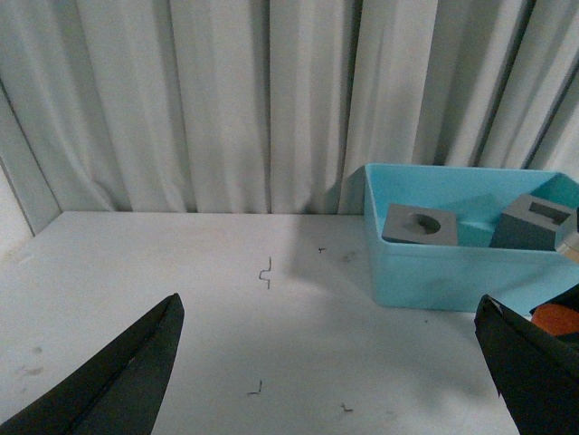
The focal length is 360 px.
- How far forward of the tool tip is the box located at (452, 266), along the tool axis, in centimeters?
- 25.2 cm.
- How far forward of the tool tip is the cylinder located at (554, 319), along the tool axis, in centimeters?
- 16.0 cm.
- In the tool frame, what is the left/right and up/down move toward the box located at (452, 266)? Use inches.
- 7.0 in right; 7.0 in down.
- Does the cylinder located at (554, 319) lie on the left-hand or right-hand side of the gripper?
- Right.
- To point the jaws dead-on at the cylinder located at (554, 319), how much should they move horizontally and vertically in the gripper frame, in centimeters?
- 23.3 cm right; 16.9 cm down.
